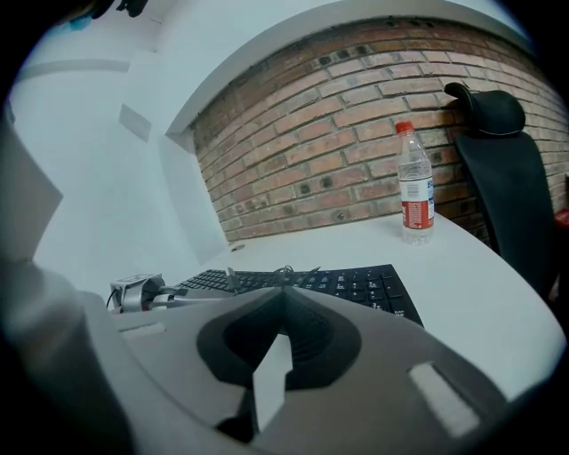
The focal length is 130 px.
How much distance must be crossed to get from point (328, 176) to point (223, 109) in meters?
0.596

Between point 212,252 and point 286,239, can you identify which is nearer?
point 286,239

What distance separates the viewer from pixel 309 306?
0.078 metres

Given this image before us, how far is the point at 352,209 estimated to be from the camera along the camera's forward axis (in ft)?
1.447

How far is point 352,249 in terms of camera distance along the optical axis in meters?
0.307

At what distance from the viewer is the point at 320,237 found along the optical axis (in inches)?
17.05

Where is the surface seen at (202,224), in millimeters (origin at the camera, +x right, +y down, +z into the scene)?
(-456, -4, 676)

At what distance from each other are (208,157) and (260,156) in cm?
34.6

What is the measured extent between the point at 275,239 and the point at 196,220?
1.492 feet

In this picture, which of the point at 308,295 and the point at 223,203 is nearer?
the point at 308,295

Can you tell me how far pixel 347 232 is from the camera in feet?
1.312

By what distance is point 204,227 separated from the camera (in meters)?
0.681

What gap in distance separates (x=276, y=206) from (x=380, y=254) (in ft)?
1.379

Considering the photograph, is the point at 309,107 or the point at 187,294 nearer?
the point at 187,294

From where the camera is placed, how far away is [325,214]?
0.488 m

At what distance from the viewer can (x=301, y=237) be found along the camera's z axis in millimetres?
485

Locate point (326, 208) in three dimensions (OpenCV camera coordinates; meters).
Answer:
(0.153, -0.062, 0.478)

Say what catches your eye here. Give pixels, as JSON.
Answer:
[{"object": "point", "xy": [283, 289]}]
